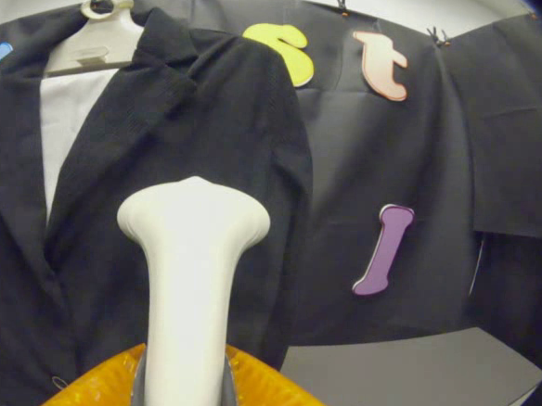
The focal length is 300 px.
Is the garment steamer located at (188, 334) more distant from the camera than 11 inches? No
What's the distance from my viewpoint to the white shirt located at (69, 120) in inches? 8.6 inches
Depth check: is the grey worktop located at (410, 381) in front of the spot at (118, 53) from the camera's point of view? No
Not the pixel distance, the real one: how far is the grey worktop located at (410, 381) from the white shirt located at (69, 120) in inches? 23.0 inches
